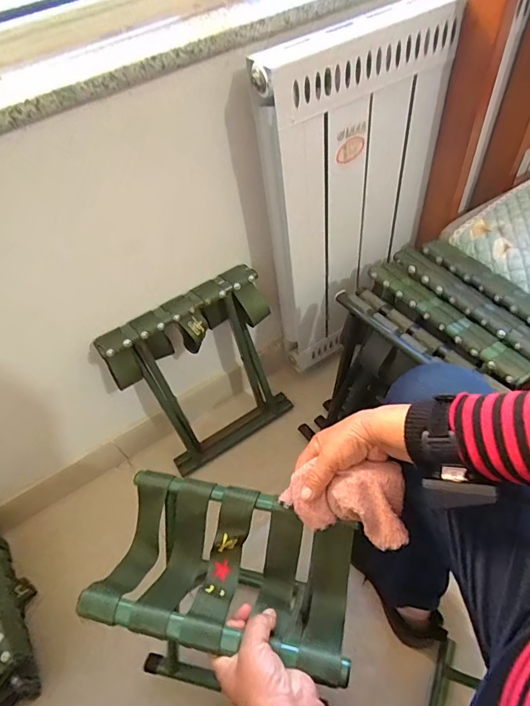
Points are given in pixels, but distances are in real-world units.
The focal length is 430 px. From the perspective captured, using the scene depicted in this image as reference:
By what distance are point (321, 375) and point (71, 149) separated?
0.694 m

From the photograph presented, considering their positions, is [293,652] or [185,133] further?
[185,133]

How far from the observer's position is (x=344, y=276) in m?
0.852

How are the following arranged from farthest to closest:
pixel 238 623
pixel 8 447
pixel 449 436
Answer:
1. pixel 8 447
2. pixel 238 623
3. pixel 449 436

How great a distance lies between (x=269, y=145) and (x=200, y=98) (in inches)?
4.78

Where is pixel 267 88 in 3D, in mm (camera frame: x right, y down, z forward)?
(3, -334, 541)

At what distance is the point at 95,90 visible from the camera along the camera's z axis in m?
0.492

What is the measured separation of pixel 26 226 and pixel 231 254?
0.328 meters

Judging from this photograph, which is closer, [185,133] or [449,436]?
[449,436]

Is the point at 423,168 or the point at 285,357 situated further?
the point at 285,357

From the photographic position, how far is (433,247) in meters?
0.744

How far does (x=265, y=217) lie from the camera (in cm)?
75.3

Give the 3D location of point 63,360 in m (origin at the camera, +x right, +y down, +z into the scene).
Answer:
(-0.355, 0.014, 0.755)

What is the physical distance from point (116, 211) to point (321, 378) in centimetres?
59.7

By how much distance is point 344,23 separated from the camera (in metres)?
0.578

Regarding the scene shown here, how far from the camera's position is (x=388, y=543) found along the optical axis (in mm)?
488

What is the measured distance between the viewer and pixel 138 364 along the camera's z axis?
29.77 inches

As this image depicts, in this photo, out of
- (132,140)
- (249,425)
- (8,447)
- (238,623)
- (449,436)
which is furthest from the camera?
(249,425)

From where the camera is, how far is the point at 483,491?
0.411m

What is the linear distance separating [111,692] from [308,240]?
869 millimetres

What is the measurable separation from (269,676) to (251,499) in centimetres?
19.1

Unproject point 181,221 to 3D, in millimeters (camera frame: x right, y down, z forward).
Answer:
(-139, -218, 712)

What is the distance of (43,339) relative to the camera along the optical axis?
27.87 inches
